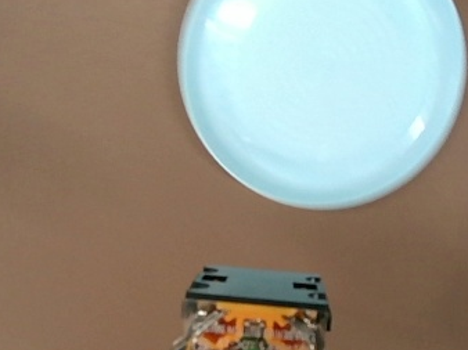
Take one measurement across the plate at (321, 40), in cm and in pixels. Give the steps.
Real size ≈ 18.7 cm
Opposite edges: (179, 61), (464, 61)
Size in the image = 464 - 179 = 285 px
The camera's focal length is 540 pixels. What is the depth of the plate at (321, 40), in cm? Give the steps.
Distance from the camera = focal length · real size / size in the image = 540 · 18.7 / 285 = 35.4 cm
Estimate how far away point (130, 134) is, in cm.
37.8
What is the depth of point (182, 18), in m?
0.362
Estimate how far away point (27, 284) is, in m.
0.400
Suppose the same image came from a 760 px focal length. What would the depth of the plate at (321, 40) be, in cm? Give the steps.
Distance from the camera = focal length · real size / size in the image = 760 · 18.7 / 285 = 49.9 cm
